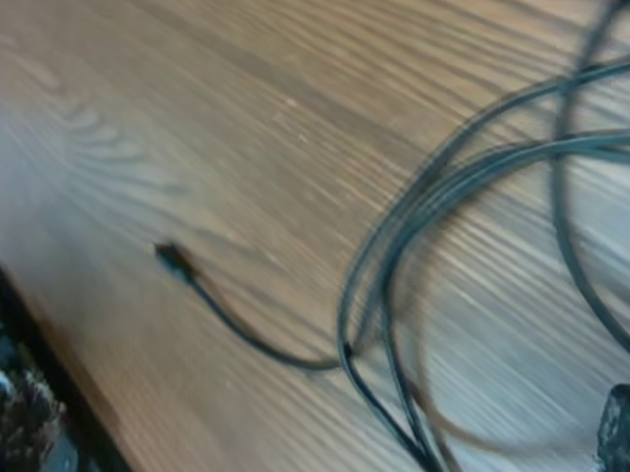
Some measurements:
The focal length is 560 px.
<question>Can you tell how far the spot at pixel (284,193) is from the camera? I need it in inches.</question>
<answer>It's 11.3 in away.</answer>
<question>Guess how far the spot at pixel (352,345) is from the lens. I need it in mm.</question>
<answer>Its depth is about 263 mm.</answer>
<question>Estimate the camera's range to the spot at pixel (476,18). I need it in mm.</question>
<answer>211 mm.</answer>
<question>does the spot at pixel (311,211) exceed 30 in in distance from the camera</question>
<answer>No.</answer>
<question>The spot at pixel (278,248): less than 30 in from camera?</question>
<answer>Yes.</answer>
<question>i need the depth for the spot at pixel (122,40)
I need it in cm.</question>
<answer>Looks like 38.1 cm.</answer>
